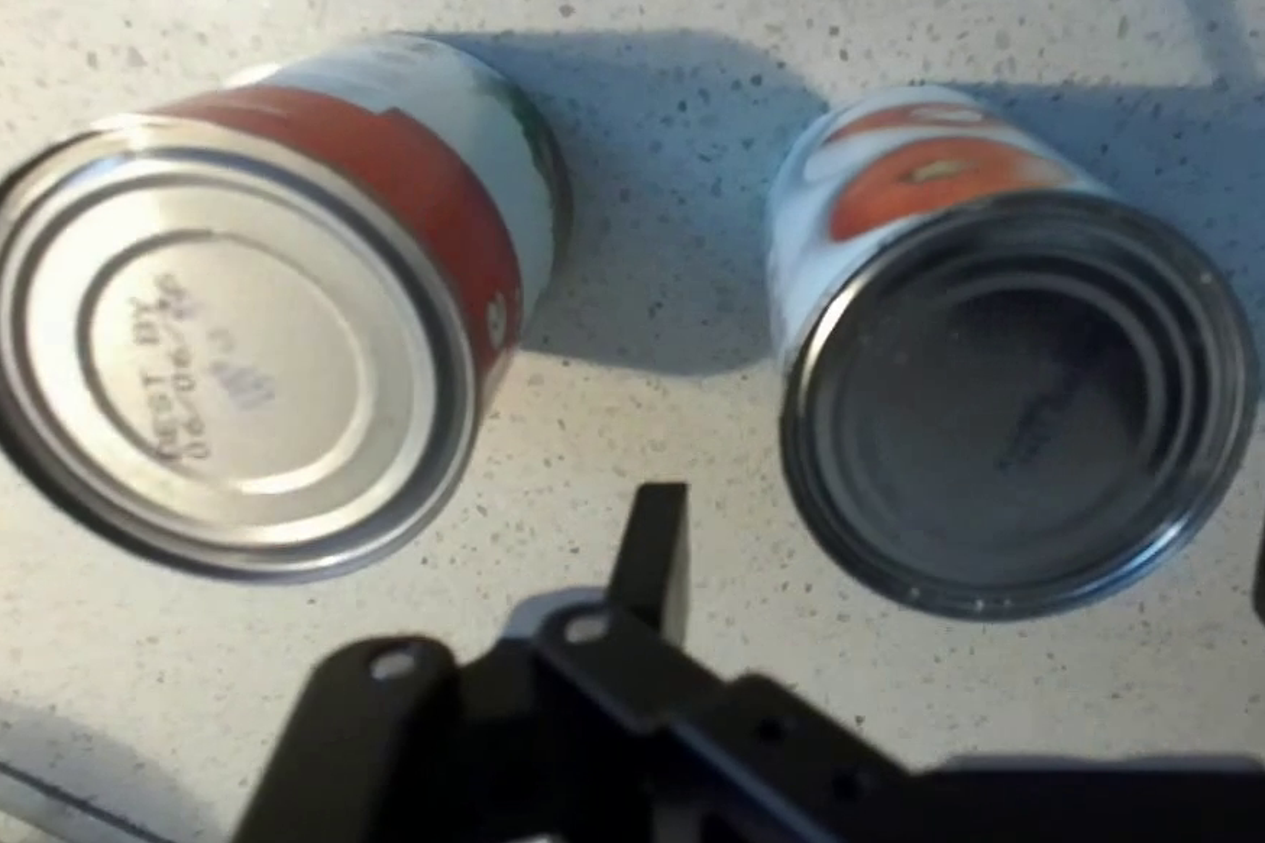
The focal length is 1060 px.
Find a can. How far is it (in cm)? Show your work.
Location: (1015, 346)
Opposite edges: (845, 569), (1098, 181)
Size in pixels = √((1098 - 845)² + (569 - 181)²) = 463 px
Physical size ≈ 7.2 cm
Depth = focal length × physical size / size in pixels = 1060 × 7.2 / 463 = 16.5 cm
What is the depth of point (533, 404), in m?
0.28
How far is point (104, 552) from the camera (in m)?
0.30
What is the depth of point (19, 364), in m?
0.16
